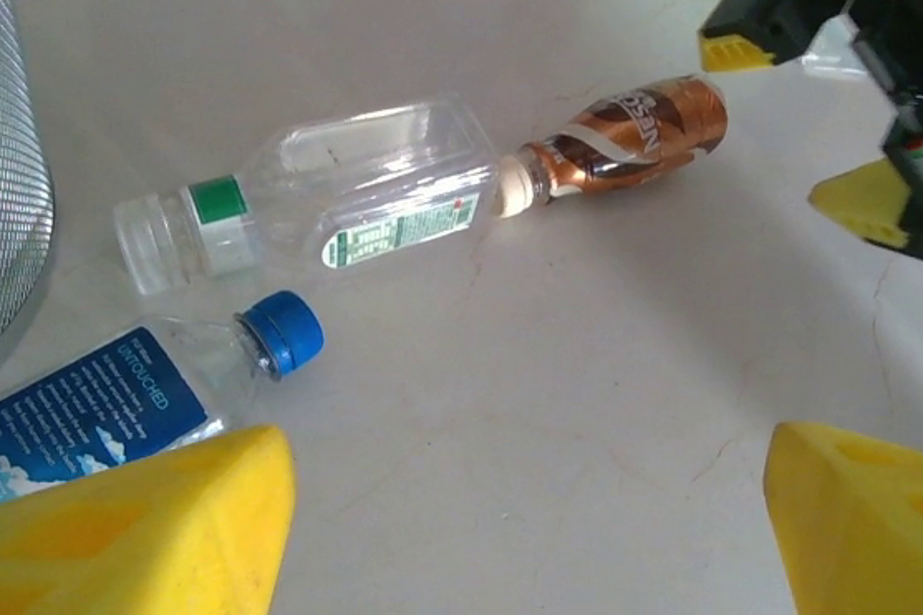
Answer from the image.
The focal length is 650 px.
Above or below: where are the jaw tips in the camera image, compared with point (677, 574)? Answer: above
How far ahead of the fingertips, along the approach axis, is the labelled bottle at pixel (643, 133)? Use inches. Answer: 11.4
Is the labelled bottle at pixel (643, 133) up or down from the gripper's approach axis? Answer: down
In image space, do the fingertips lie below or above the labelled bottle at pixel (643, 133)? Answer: below
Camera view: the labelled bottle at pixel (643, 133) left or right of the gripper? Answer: right
